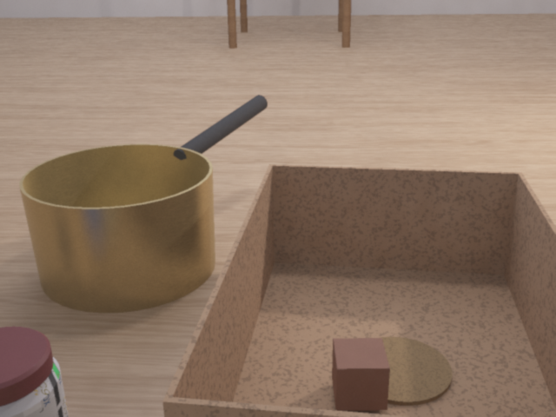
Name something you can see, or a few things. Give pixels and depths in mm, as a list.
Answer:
- pot (129, 237): 603 mm

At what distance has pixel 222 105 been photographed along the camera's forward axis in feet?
4.627

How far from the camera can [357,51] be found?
6.687 feet

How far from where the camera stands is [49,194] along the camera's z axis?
2.365 ft

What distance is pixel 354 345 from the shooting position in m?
0.501

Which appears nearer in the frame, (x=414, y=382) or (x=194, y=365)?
(x=194, y=365)

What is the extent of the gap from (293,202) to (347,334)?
0.166 m

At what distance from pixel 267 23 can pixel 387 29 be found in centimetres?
54.8

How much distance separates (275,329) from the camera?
0.599 m

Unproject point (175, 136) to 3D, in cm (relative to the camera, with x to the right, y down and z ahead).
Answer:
(-19.4, -13.5, 119.4)

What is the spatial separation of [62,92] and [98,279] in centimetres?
105.9

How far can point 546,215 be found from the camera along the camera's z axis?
54.8 centimetres

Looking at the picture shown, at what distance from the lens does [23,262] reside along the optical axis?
73.6cm

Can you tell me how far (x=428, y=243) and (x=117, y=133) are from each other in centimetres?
73.6

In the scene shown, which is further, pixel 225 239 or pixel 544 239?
pixel 225 239

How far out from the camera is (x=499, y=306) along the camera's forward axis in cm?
63.1

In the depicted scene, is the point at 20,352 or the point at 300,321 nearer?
the point at 20,352

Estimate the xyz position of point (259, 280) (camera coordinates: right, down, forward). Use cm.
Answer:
(-1.8, 7.0, 61.7)
